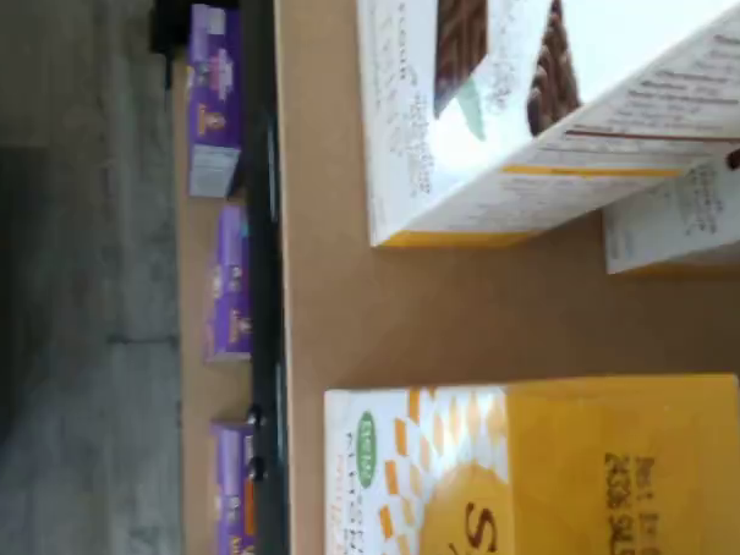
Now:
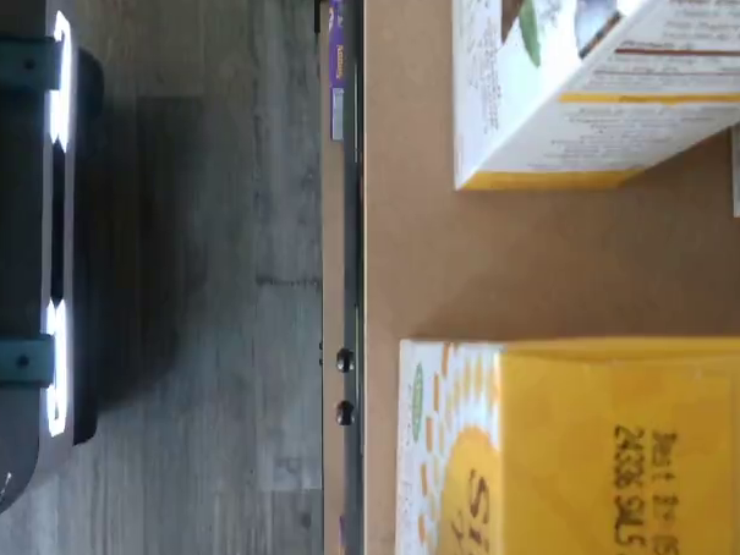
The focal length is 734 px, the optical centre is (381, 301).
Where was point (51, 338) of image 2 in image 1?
out of view
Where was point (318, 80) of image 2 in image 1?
[170, 136]
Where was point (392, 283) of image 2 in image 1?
[314, 337]
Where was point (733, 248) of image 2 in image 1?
[609, 299]
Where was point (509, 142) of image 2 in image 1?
[440, 206]
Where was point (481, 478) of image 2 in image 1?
[484, 510]
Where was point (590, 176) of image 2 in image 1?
[494, 236]
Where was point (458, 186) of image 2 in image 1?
[374, 243]
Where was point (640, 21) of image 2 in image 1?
[595, 108]
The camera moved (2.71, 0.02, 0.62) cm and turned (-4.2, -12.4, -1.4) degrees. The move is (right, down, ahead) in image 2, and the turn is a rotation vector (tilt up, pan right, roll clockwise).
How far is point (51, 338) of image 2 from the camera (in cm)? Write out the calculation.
Match in image 1: out of view, so can't triangulate
Depth: about 58.6 cm
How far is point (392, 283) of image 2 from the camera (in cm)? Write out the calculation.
Match in image 1: (314, 337)
Lens distortion: small
Without the rotation = (314, 337) rotated by (4.2, 12.4, 1.4) degrees = (473, 283)
Disparity in x = 473 - 392 = 81 px
Pixels from centre = 473 - 381 = 92 px
Depth = (focal length * move right - pixels from centre * move ahead) / disparity = (734 * 2.71 - 92 * 0.62) / 81 = (1989.14 - 57.04) / 81 = 1932.1 / 81 = 23.9 cm
